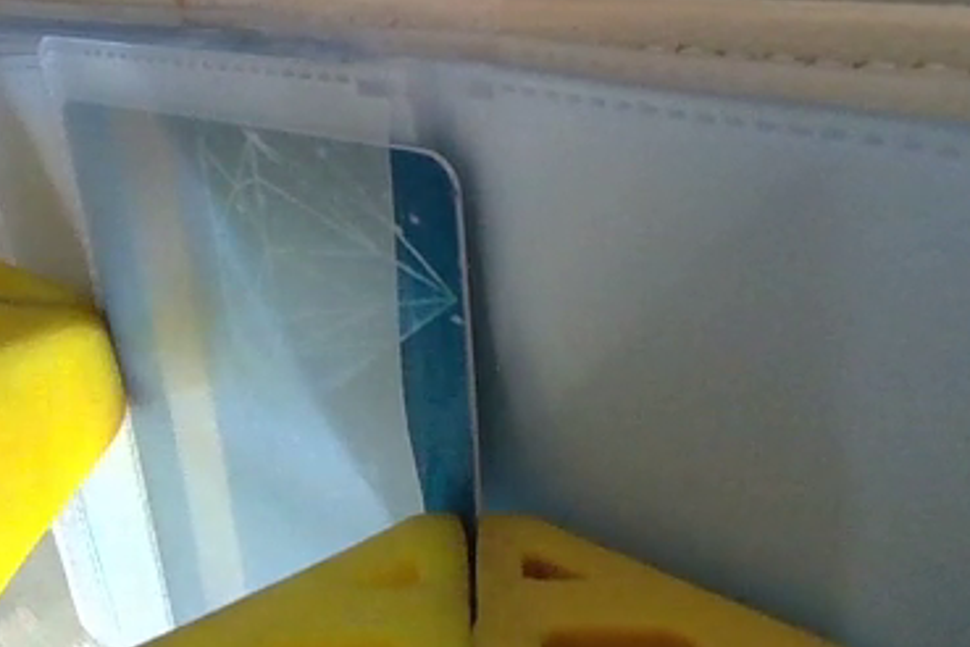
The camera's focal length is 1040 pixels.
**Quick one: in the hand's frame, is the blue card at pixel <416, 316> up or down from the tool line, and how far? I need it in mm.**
Move 22 mm up.

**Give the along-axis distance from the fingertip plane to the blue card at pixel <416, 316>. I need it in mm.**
Around 9 mm forward.

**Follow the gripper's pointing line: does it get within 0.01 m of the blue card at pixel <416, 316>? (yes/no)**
No

